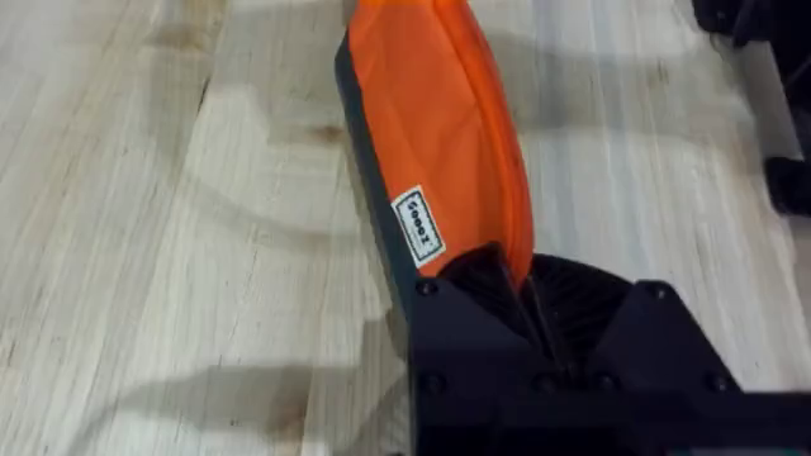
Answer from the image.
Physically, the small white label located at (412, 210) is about 0.034 metres in length.
